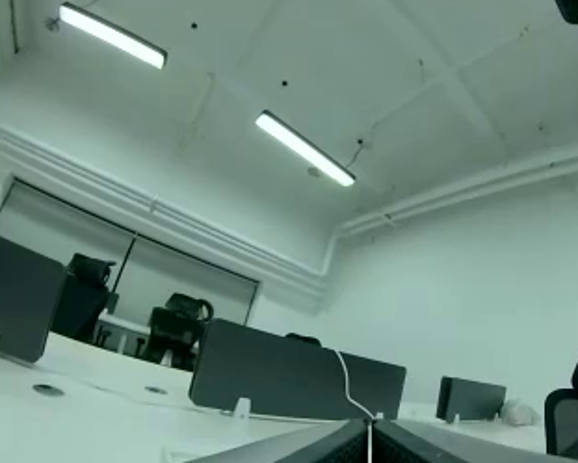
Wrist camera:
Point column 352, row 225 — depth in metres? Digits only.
3.88
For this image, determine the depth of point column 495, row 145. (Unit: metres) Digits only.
2.30
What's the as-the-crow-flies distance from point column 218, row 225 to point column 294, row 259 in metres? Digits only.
1.13
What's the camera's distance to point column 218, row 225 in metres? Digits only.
3.52
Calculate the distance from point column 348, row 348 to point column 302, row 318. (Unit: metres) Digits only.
0.99
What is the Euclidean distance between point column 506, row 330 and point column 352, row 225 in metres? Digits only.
2.48
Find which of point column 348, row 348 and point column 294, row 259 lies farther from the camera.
point column 294, row 259
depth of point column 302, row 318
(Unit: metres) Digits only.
4.08
